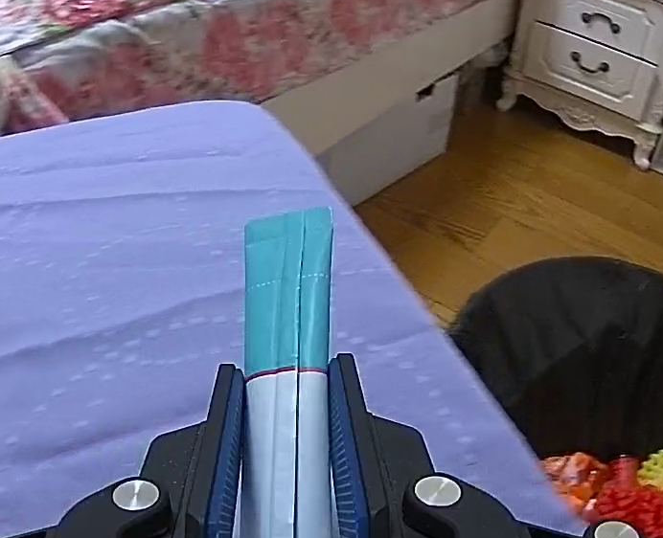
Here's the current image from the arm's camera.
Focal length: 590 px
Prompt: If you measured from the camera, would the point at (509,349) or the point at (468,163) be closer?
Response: The point at (509,349), it seems.

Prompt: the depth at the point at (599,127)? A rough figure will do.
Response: Roughly 5 ft from the viewpoint.

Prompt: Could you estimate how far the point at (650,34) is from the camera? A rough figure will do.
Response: It's about 5 ft away.

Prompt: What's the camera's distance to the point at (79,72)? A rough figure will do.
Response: Roughly 2 ft.

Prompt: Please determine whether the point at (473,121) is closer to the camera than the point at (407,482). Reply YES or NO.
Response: NO

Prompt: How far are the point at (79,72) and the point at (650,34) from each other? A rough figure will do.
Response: Best guess: 5 ft.

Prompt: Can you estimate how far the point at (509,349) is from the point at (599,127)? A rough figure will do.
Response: Around 5 ft, point to point.

